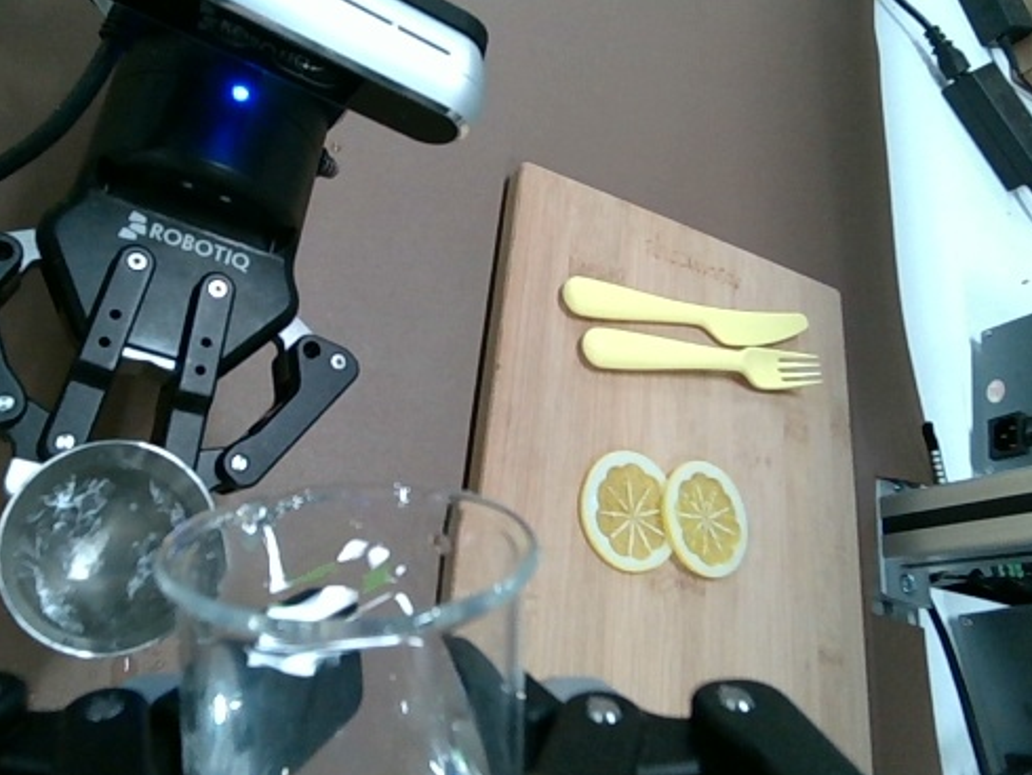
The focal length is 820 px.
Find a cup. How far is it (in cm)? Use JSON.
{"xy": [354, 687], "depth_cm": 11.0}
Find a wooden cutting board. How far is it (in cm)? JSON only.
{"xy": [662, 630], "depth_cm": 39.0}
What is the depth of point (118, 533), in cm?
20.4
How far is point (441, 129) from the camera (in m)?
0.238
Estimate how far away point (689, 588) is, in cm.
40.5
